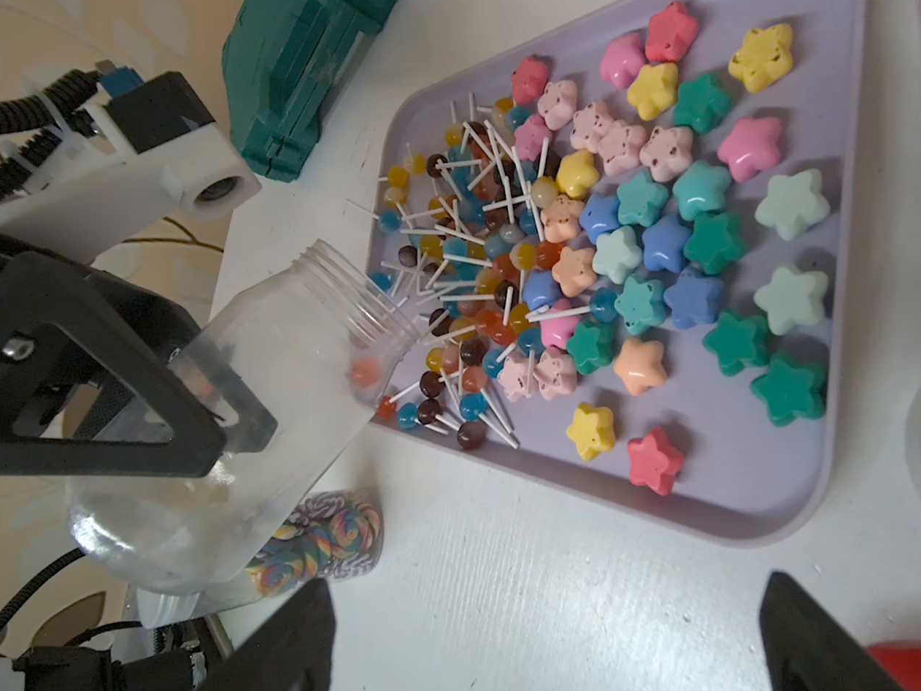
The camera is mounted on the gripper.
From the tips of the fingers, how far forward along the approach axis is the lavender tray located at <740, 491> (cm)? 7.9 centimetres
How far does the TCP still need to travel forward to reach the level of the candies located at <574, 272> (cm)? 15.6 centimetres
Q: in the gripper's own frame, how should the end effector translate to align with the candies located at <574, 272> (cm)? Right by 1.7 centimetres / up by 0.6 centimetres
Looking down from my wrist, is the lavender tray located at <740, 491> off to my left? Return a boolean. False
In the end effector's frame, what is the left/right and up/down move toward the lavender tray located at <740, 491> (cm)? Right by 7.7 centimetres / down by 4.7 centimetres
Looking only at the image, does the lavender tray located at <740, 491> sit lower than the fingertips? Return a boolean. False
